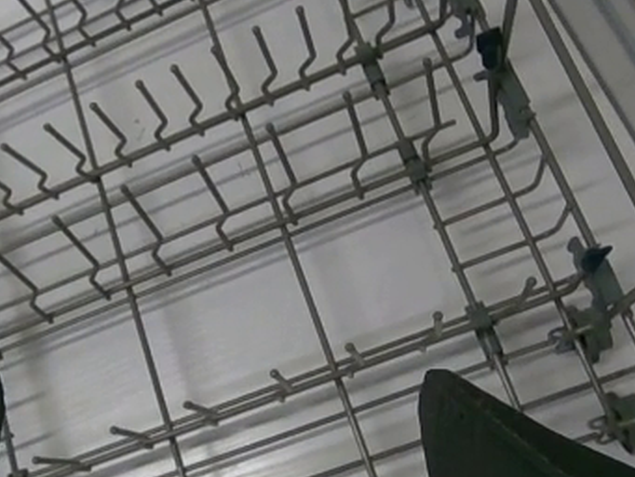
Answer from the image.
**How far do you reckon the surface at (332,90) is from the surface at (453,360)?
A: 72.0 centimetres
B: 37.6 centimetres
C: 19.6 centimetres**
C

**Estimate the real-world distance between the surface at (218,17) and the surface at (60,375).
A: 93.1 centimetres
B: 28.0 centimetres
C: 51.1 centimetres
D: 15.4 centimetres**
B

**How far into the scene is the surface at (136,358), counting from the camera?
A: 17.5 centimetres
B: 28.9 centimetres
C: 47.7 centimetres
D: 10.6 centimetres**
C

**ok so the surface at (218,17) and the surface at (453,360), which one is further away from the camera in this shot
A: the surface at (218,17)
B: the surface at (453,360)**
A

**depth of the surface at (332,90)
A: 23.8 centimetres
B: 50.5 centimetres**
B

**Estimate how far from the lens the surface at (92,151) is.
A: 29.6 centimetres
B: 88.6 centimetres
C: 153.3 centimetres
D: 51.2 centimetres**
D

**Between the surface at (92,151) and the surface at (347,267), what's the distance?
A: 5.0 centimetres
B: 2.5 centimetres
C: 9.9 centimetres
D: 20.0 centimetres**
D

